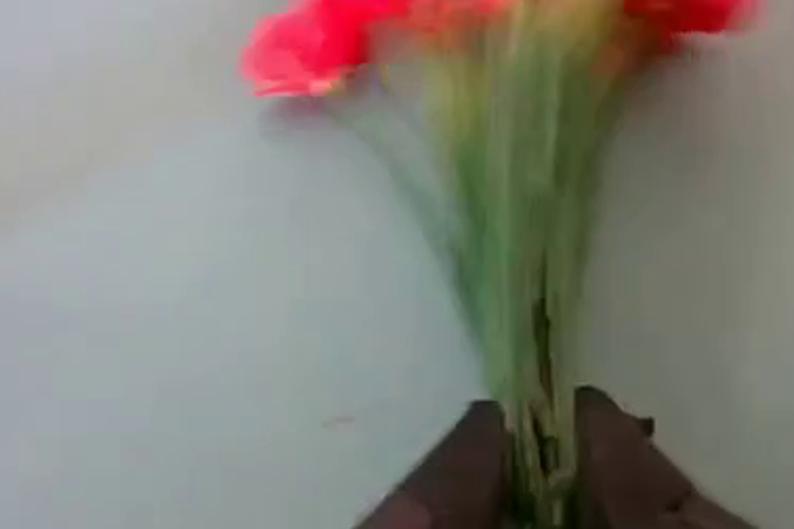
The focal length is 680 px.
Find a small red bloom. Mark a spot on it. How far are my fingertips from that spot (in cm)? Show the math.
Where the fingertips would meet: pixel (525, 432), depth: about 11.0 cm
Small red bloom: pixel (309, 43), depth: about 15.9 cm
Ahead = object depth - fingertip depth = 15.9 - 11.0 = 4.9 cm
Right of the fingertips: about -4.6 cm
Down from the fingertips: about -8.2 cm
Straight-line distance = sqrt(ahead^2 + right^2 + down^2) = sqrt(4.9^2 + (-4.6)^2 + (-8.2)^2) = 10.6 cm
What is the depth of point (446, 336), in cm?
12.2
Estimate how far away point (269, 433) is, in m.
0.12
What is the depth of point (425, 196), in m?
0.14
